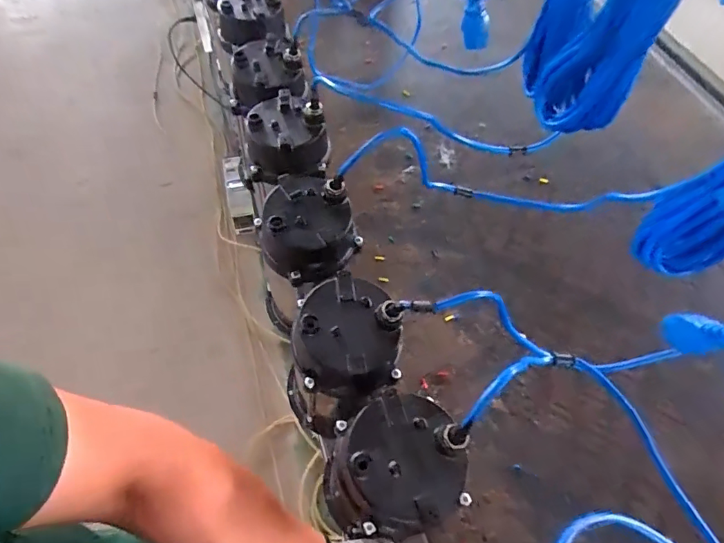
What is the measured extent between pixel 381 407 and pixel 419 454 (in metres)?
0.053

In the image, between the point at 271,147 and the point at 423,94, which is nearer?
the point at 271,147

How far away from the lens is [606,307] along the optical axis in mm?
879

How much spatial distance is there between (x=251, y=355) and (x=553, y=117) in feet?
4.578

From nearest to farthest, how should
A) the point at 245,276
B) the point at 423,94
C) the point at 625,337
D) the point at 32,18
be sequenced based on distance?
the point at 625,337, the point at 423,94, the point at 245,276, the point at 32,18

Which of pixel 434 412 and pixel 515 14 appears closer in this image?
pixel 434 412

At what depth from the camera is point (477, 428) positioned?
670mm

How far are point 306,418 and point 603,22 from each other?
22.87 inches

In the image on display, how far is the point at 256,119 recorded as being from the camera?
0.627 m

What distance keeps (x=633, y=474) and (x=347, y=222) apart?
1.668 feet

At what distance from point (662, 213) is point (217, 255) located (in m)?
1.537

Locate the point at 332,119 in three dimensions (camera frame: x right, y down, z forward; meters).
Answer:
(-0.061, -0.305, 0.924)

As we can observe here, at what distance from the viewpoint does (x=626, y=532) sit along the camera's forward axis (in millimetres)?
667

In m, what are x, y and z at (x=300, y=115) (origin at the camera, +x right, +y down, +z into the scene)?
(-0.088, -0.219, 0.640)

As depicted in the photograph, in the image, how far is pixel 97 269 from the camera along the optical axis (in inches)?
71.01

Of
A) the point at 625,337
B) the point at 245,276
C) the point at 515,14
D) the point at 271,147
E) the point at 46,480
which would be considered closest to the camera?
the point at 46,480

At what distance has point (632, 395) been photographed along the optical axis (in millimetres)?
750

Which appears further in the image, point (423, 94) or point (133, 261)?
point (133, 261)

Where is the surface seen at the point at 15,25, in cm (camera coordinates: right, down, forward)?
(-167.7, -119.2, 210.6)

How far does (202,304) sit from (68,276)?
22.99 inches

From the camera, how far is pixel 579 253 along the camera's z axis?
862 millimetres

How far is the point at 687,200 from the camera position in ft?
1.401

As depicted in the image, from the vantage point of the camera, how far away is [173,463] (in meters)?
0.362
